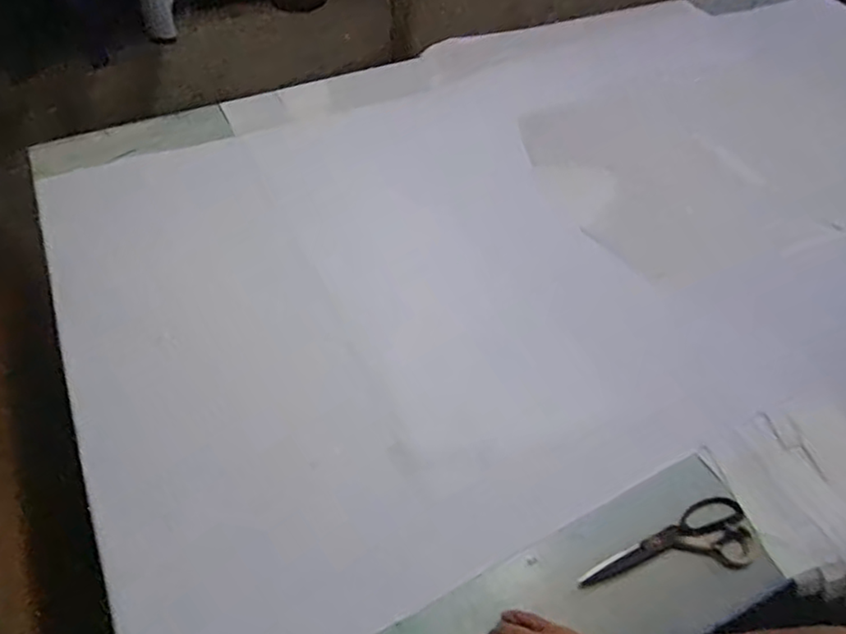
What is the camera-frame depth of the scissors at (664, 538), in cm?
74.3
